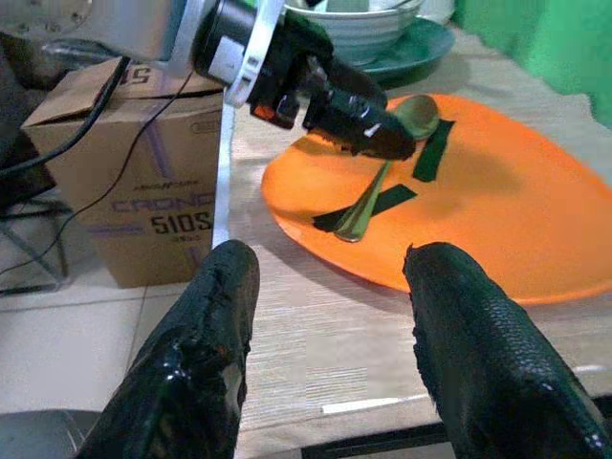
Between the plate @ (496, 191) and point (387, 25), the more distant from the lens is point (387, 25).
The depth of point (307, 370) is 18 centimeters.
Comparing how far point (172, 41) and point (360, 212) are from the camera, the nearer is point (172, 41).
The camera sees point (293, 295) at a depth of 21 centimeters.
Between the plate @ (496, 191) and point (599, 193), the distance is 6 centimeters.
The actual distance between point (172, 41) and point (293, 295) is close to 15 centimeters.
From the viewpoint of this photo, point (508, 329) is 6 centimeters away.
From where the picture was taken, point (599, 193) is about 24 centimeters away.
